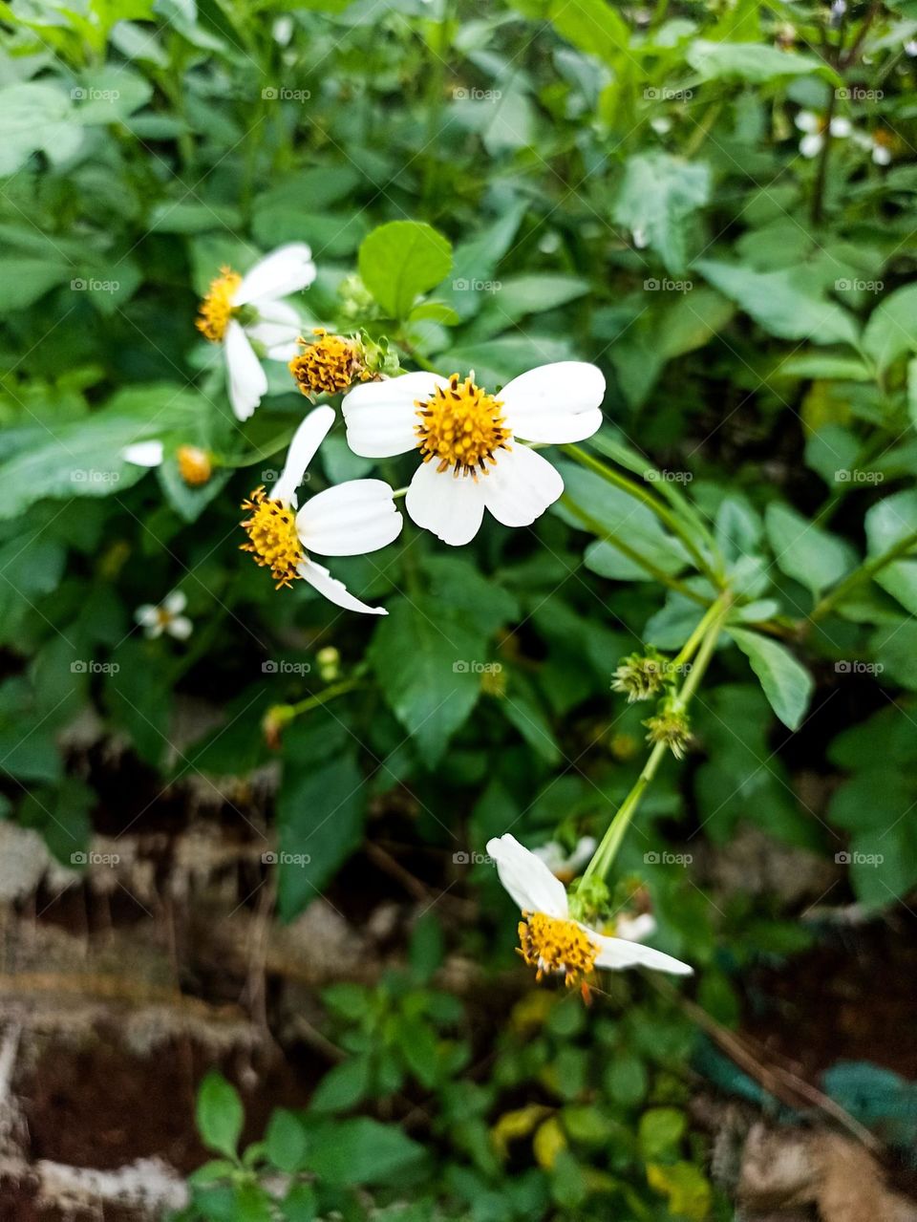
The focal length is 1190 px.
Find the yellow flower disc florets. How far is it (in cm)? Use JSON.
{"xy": [460, 428], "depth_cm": 13.5}
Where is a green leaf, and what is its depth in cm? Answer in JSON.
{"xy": [429, 670], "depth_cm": 17.8}
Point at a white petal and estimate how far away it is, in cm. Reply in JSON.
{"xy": [554, 402], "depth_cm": 13.6}
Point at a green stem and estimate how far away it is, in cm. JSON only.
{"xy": [661, 749], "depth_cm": 14.6}
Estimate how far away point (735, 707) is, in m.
0.199
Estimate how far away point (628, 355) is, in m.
0.204
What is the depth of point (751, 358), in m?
0.221
